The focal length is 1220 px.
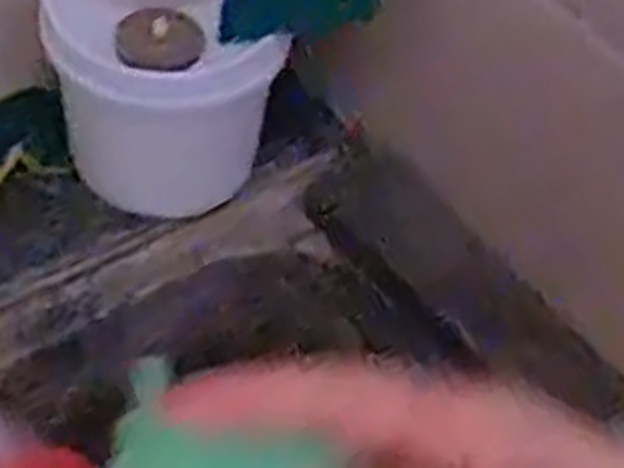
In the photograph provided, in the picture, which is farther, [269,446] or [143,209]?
[143,209]

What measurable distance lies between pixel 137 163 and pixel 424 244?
0.572 ft

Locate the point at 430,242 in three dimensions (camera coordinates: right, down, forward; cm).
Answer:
(6.8, 0.5, 70.9)

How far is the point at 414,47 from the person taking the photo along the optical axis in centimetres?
67.3

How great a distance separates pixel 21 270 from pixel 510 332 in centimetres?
28.8

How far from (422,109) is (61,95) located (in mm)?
209

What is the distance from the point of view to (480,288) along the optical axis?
702mm

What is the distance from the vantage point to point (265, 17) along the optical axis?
70.2 centimetres

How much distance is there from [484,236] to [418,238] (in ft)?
0.133

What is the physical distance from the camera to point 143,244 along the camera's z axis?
0.735 meters

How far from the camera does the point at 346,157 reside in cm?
71.2

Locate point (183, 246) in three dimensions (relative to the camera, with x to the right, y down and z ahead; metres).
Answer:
(-0.078, 0.007, 0.738)

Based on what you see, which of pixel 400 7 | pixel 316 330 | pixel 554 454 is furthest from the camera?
pixel 316 330

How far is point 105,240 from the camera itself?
730 mm

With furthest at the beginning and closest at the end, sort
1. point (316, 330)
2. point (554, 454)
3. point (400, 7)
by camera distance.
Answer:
1. point (316, 330)
2. point (400, 7)
3. point (554, 454)

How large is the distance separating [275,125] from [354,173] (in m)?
0.054

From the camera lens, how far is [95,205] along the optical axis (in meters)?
0.724

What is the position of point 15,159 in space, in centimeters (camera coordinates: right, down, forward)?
(-17.3, -4.3, 70.6)

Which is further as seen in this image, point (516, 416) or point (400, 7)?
point (400, 7)

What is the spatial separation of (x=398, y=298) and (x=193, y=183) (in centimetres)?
13.9

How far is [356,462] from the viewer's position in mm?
275

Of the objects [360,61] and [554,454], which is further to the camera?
[360,61]

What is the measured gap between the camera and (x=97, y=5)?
2.210 feet
